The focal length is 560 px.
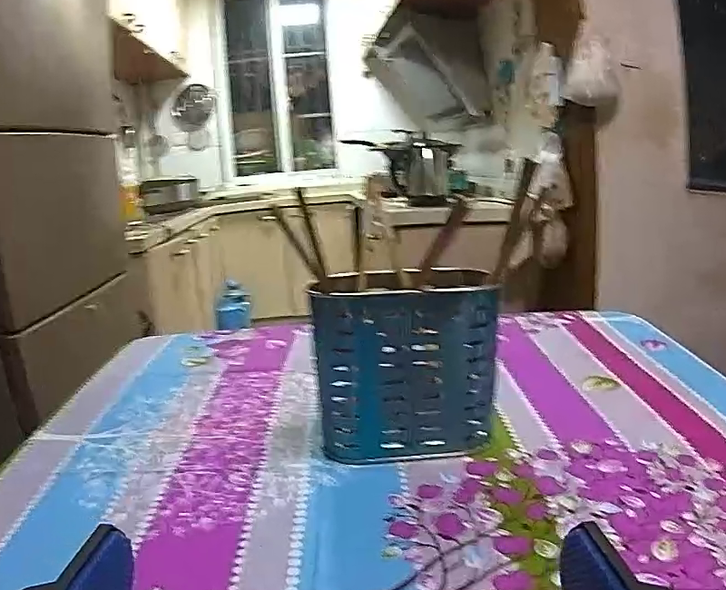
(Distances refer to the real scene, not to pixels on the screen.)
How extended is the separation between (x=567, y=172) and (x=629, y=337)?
105.2cm

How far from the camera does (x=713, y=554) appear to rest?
291 mm

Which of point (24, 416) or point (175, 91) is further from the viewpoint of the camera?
point (175, 91)

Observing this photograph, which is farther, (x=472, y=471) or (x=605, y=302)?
(x=605, y=302)

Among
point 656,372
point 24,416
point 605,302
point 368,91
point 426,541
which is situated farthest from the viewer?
point 368,91

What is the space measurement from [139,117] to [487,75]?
2210 mm

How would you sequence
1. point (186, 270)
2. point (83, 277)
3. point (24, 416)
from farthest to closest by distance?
point (186, 270)
point (83, 277)
point (24, 416)

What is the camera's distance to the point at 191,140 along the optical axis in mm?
3435

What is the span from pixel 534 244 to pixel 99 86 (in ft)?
4.329

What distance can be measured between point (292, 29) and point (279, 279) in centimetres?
173.6

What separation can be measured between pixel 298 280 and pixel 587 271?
2.000 metres

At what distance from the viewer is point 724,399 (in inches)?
19.87

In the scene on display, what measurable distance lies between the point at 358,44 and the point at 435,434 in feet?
11.538

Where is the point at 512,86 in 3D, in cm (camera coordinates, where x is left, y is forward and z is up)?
(-59.0, 207.1, 84.0)

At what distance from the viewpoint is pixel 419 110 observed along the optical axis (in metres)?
2.958

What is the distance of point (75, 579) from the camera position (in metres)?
0.081

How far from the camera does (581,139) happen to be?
1.559m

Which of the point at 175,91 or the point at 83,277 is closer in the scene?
the point at 83,277

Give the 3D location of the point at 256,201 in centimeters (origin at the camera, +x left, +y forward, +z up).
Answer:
(61.9, 322.5, 56.0)

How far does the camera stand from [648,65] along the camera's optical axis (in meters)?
1.490

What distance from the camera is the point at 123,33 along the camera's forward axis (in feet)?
6.800

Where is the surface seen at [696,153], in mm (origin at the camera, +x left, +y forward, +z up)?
(-1124, 1620, 513)

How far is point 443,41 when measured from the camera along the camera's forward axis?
230.9 centimetres
